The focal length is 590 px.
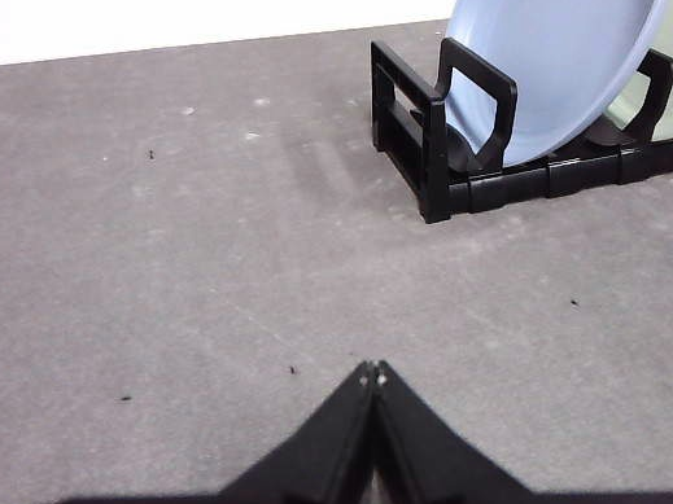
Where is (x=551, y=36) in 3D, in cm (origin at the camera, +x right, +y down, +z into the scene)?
(14.0, -14.0, 38.0)

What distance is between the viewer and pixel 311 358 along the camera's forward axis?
277 mm

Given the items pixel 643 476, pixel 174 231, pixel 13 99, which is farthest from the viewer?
pixel 13 99

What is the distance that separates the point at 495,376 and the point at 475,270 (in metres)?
0.078

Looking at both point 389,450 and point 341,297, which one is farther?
point 341,297

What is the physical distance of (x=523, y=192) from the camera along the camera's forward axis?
37.3 cm

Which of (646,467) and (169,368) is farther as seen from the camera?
(169,368)

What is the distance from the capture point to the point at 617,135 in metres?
0.389

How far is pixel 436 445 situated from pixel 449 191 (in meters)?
0.281

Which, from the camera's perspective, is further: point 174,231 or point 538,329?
point 174,231

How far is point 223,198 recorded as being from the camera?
1.317ft

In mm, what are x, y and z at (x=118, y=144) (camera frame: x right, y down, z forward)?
(-171, -85, 479)

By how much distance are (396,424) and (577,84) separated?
31.1 centimetres

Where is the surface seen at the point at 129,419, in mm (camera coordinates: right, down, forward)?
(-88, 71, 256)

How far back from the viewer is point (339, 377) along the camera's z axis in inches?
10.46

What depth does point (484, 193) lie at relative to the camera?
14.38 inches

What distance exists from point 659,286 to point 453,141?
0.533ft

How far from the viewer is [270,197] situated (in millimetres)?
400

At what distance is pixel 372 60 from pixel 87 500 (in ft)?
1.308

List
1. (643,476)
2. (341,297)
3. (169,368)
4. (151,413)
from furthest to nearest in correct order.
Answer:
(341,297) → (169,368) → (151,413) → (643,476)

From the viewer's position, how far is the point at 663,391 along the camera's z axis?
0.804 ft

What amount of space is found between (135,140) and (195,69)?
0.166 metres

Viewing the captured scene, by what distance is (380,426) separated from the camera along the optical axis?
0.105m
